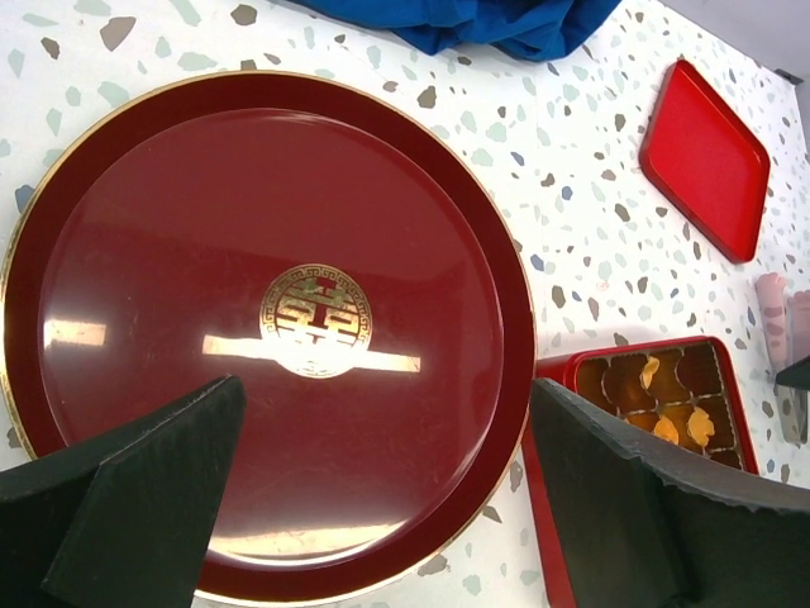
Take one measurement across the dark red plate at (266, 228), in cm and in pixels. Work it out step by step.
Actual size ≈ 29.5 cm
Edge pixels: (65, 155), (483, 502)
Size in the image = √((483 − 65)² + (502 − 155)²) = 543 px
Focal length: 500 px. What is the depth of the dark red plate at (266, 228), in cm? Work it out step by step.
Depth = focal length × actual size ÷ size in the image = 500 × 29.5 ÷ 543 = 27.2 cm
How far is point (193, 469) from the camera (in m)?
0.112
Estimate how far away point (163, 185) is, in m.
0.275
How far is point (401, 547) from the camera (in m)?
0.286
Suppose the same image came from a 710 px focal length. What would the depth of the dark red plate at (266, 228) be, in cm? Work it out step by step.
Depth = focal length × actual size ÷ size in the image = 710 × 29.5 ÷ 543 = 38.6 cm
